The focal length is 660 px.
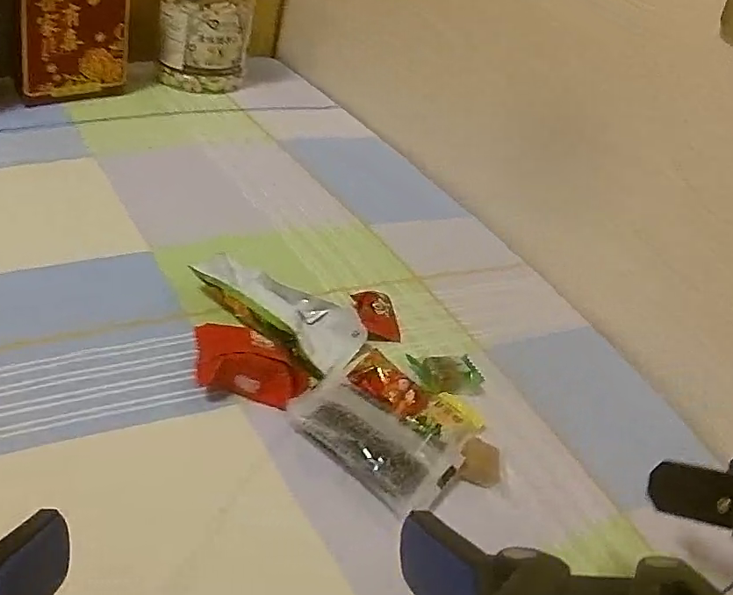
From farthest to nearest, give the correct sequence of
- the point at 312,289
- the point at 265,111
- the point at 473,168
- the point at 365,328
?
the point at 265,111 → the point at 473,168 → the point at 312,289 → the point at 365,328

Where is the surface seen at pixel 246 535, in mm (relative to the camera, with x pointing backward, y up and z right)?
(-284, -109, -53)

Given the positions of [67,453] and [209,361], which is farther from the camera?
[209,361]

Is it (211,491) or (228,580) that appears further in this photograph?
(211,491)

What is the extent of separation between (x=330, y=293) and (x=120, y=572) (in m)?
0.243

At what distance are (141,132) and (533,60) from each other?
353 millimetres

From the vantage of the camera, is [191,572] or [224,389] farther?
[224,389]

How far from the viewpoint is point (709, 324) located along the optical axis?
42.3cm

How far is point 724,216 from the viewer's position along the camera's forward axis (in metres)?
0.400

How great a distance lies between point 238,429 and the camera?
332 millimetres

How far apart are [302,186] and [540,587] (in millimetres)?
492

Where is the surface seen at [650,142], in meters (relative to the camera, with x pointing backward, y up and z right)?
(-0.438, 0.114, 0.210)

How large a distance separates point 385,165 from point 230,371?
342 mm

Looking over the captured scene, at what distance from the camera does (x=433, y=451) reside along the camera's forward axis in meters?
0.328

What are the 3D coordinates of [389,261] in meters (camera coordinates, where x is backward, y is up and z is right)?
(-0.494, 0.027, 0.017)

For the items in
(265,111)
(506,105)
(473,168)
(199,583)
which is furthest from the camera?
(265,111)

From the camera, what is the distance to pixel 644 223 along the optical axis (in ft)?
1.494

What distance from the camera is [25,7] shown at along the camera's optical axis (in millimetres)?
496

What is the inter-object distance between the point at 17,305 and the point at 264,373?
0.161m

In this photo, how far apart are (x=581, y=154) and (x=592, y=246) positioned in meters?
0.071

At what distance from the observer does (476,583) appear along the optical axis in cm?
10.1

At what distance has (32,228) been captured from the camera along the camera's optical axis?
0.420 m

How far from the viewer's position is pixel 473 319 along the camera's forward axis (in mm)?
465
